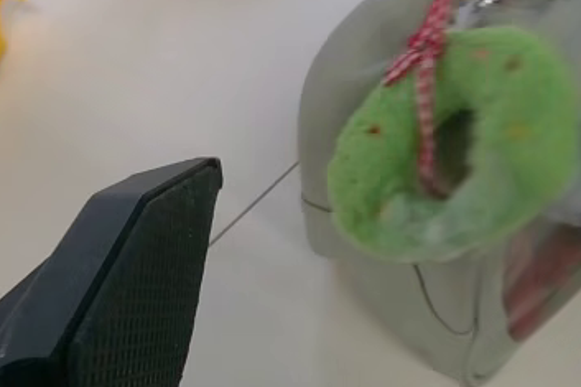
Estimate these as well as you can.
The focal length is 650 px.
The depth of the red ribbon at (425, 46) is 17 cm.
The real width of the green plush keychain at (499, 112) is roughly 7 cm.
